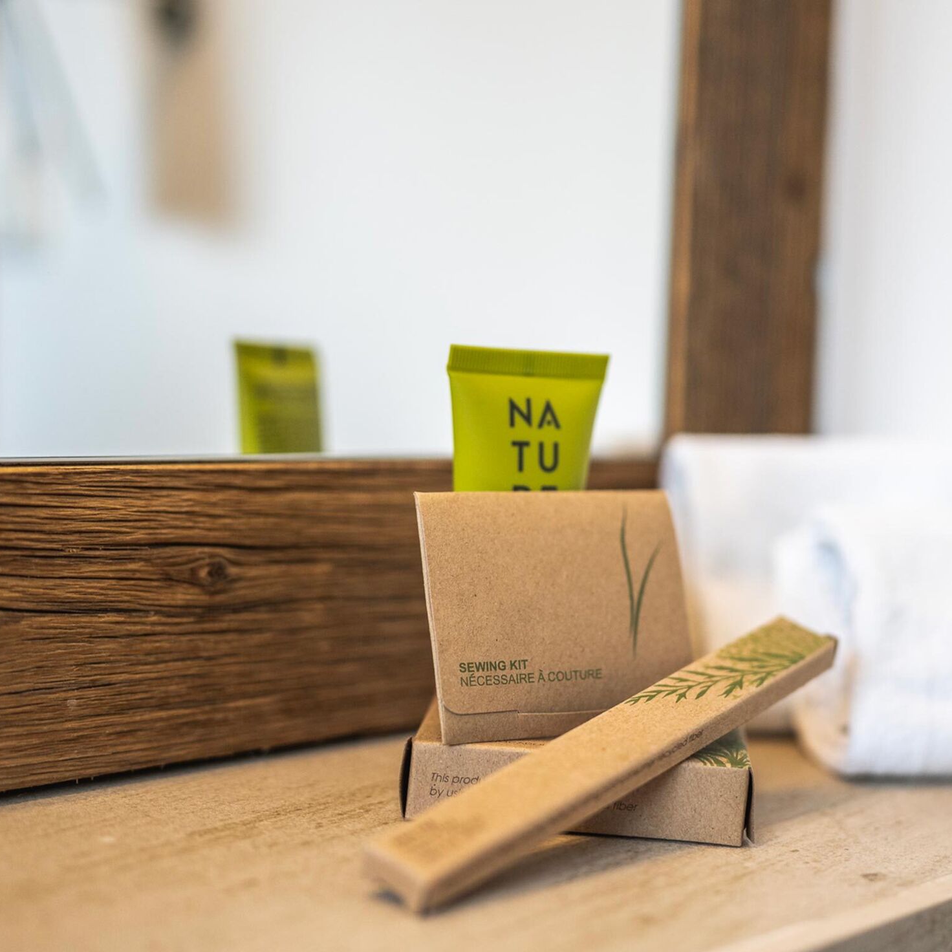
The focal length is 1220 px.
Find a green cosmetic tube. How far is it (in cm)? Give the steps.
Pixel: (522, 418)
Endpoints: (454, 443), (603, 385)
Apparent size = sqrt((603 - 454)**2 + (443 - 385)**2) = 160 px
True size ~ 3.9 cm
Depth = focal length * true size / apparent size = 1220 * 3.9 / 160 = 29.7 cm
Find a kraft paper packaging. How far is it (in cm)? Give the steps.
Pixel: (595, 762)
Endpoints: (385, 883), (828, 637)
Apparent size = sqrt((828 - 385)**2 + (883 - 637)**2) = 507 px
True size ~ 10.2 cm
Depth = focal length * true size / apparent size = 1220 * 10.2 / 507 = 24.5 cm
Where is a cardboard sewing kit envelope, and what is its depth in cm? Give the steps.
Pixel: (547, 606)
Endpoints: (432, 658), (674, 547)
Apparent size = sqrt((674 - 432)**2 + (658 - 547)**2) = 266 px
True size ~ 6.1 cm
Depth = focal length * true size / apparent size = 1220 * 6.1 / 266 = 28.0 cm
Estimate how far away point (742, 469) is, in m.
0.38
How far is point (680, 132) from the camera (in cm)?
40.4
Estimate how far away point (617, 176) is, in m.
0.40
